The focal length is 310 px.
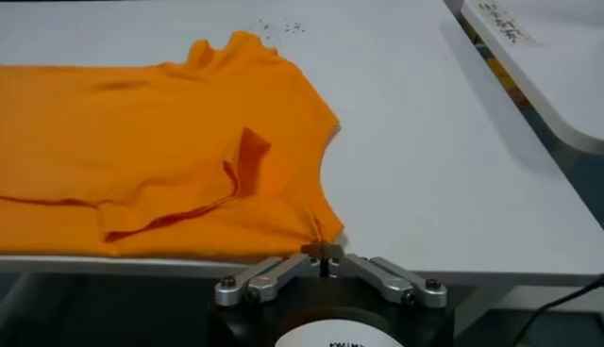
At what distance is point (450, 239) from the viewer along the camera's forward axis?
0.260 metres

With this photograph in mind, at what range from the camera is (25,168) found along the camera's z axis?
1.075ft

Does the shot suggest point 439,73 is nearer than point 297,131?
No

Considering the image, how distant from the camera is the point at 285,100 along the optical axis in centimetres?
38.8

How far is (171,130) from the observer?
14.28 inches

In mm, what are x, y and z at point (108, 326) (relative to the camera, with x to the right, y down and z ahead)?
(-520, 400, 806)

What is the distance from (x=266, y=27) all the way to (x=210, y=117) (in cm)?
26.1

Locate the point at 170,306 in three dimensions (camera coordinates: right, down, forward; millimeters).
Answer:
(-367, 358, 832)

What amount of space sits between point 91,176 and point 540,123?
488mm

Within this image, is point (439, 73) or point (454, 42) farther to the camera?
point (454, 42)

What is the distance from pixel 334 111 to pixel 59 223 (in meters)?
0.304

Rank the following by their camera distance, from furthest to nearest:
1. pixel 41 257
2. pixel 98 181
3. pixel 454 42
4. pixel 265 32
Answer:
pixel 265 32 > pixel 454 42 > pixel 98 181 > pixel 41 257

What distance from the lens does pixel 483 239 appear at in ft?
0.850

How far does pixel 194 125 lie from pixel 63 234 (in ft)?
0.550

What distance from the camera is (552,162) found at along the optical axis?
311 millimetres

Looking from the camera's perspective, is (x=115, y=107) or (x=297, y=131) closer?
(x=297, y=131)

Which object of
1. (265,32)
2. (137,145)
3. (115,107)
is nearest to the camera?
(137,145)

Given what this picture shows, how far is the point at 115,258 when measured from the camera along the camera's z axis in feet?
0.850

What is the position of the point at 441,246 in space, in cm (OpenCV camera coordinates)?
(11.3, 6.0, 25.7)

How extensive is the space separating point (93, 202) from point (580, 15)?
656 millimetres

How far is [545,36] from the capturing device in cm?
39.8

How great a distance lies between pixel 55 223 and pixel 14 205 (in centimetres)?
5.8

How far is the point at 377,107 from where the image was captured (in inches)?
15.00
